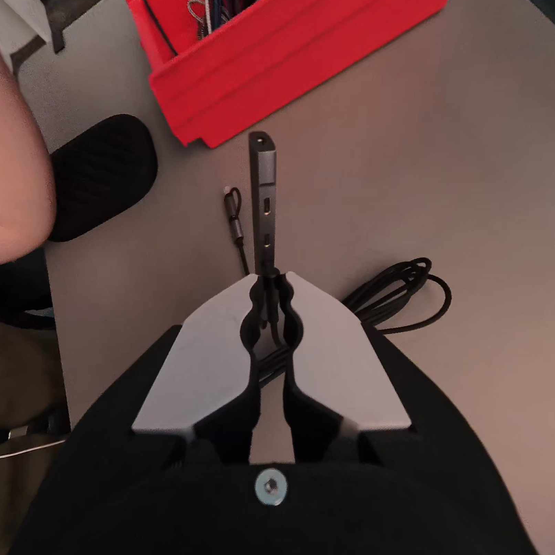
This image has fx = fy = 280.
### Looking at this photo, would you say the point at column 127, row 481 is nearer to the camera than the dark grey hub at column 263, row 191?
yes

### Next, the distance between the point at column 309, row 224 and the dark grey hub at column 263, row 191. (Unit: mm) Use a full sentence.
A straight line from the point at column 309, row 224 to the dark grey hub at column 263, row 191 would be 155 mm long.

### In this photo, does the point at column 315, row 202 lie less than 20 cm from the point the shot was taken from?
no

